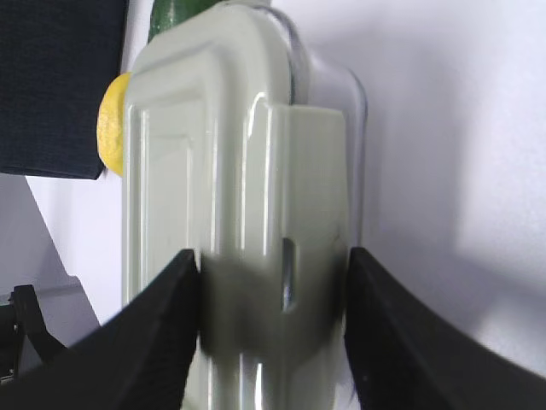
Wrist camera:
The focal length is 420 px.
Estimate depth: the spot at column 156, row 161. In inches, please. 5.5 inches
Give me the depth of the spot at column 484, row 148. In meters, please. 0.111 meters
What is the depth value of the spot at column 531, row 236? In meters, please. 0.103 meters
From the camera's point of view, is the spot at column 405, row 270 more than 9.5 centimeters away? yep
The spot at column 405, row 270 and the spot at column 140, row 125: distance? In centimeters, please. 10.3 centimeters
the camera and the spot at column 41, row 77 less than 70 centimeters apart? yep
